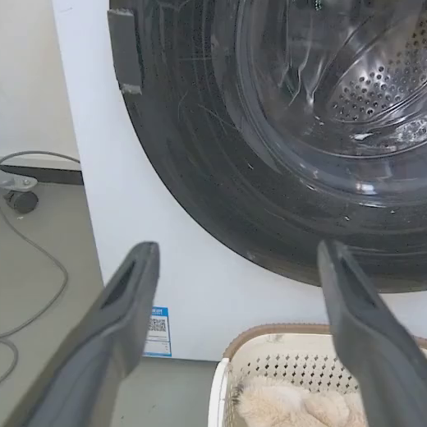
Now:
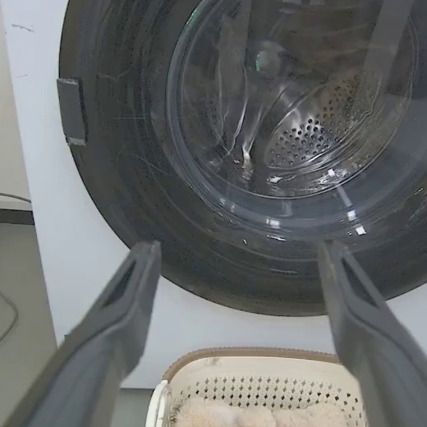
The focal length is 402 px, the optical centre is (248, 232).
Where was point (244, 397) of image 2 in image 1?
[307, 376]
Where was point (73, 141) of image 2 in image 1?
[127, 88]
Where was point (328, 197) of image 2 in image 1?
[417, 156]
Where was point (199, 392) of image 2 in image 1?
[260, 369]
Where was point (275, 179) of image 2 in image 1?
[355, 134]
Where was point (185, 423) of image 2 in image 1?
[250, 406]
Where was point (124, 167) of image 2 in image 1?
[184, 118]
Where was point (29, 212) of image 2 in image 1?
[77, 172]
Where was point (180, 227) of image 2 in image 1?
[246, 190]
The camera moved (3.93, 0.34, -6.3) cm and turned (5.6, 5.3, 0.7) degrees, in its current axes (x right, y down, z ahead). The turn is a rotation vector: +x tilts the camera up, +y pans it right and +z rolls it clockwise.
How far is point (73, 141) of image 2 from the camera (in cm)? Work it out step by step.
In image 1: (127, 88)
Lens distortion: small
Corrected for the turn = (127, 88) rotated by (-5.6, -5.3, -0.7) degrees = (88, 129)
Parallax in x = 88 - 73 = 15 px
Pixels from centre = 88 - 248 = -160 px
Depth = (focal length · move right - pixels from centre · move ahead) / parallax = (402 · 3.93 - (-160) · (-6.3)) / 15 = (1579.86 - 1008) / 15 = 571.86 / 15 = 38.1 cm
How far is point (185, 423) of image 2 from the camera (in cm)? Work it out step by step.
In image 1: (250, 406)
Lens distortion: small
Corrected for the turn = (250, 406) rotated by (-5.6, -5.3, -0.7) degrees = (214, 456)
Parallax in y = 456 - 423 = 33 px
Pixels from centre = 456 - 232 = 224 px
Depth = (focal length · move down - pixels from centre · move ahead) / parallax = (402 · 0.34 - 224 · (-6.3)) / 33 = (136.68 - (-1411.2)) / 33 = 1547.88 / 33 = 46.9 cm
